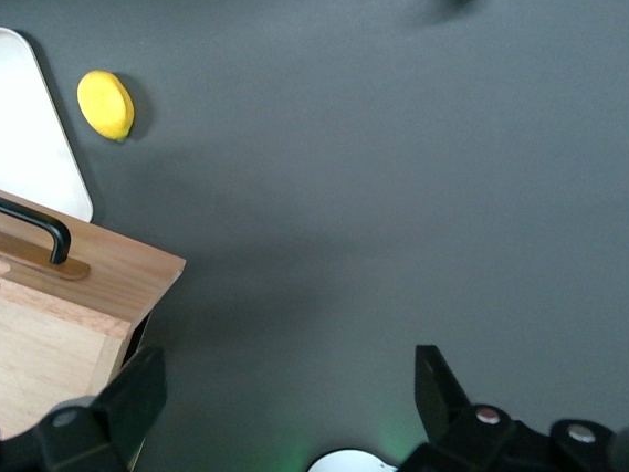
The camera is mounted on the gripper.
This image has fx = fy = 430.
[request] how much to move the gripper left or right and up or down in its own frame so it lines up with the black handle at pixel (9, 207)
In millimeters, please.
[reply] It's 199 mm to the left and 36 mm up in the gripper's frame.
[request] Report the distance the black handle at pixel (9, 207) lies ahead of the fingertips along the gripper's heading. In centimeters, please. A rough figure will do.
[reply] 14 cm in the pointing direction.
